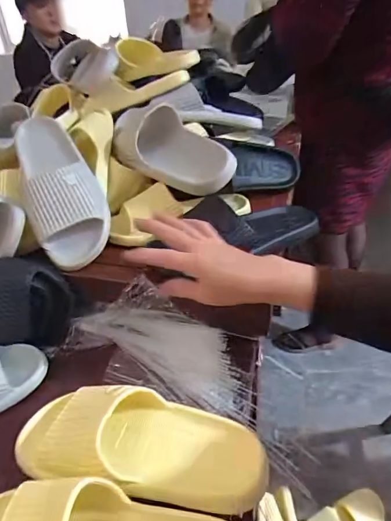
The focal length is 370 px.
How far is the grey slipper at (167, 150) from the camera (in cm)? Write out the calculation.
Edge pixels: (118, 119), (232, 179)
Real size across the view ≈ 21.4 cm
Apparent size = √((232 - 118)² + (179 - 119)²) = 129 px
Distance = focal length · real size / apparent size = 370 · 21.4 / 129 = 61.4 cm
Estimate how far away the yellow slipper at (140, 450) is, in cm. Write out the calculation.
Edge pixels: (22, 428), (269, 476)
Real size across the view ≈ 24.9 cm
Apparent size = √((269 - 22)² + (476 - 428)²) = 252 px
Distance = focal length · real size / apparent size = 370 · 24.9 / 252 = 36.6 cm
